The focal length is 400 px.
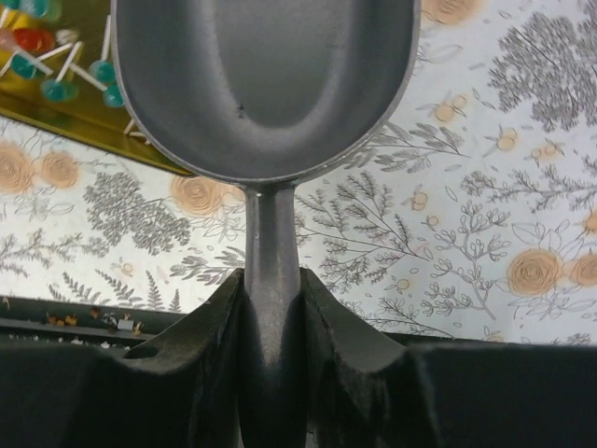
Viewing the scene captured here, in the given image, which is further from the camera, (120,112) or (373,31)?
(120,112)

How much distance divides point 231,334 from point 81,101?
9.49 inches

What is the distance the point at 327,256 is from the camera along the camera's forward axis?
313 millimetres

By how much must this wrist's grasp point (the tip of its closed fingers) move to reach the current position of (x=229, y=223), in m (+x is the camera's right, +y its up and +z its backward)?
(-0.044, 0.020, -0.157)

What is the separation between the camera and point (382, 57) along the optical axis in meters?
0.10

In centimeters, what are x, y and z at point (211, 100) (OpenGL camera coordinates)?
(-2.5, 3.5, -11.4)

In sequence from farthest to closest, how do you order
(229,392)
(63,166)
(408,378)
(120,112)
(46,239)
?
(46,239) > (63,166) > (120,112) > (229,392) > (408,378)

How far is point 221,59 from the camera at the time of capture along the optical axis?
0.12 m

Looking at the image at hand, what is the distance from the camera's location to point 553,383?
0.03 meters

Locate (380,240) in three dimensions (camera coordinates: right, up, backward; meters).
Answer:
(0.061, -0.012, -0.308)

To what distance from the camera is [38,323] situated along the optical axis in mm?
354

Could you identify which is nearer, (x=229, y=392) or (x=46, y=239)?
(x=229, y=392)

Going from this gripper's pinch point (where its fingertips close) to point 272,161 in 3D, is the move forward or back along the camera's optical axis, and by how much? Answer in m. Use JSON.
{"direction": "back", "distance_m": 0.039}

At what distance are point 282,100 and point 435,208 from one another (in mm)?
212

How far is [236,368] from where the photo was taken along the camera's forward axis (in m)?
0.11

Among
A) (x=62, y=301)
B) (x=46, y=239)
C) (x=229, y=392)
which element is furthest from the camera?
(x=62, y=301)

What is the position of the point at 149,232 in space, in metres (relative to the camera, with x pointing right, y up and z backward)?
(-0.117, -0.007, -0.309)

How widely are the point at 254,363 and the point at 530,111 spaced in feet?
0.86

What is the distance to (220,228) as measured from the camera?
12.08 inches

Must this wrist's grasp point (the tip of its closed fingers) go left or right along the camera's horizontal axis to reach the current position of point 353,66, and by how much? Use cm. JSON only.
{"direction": "right", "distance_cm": 2.4}

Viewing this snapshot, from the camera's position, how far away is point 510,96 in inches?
10.72

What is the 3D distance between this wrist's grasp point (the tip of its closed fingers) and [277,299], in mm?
42

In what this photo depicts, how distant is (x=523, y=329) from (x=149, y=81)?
340mm

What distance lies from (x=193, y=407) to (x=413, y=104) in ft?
0.84

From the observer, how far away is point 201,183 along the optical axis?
0.968 ft

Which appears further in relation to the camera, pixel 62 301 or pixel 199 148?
pixel 62 301
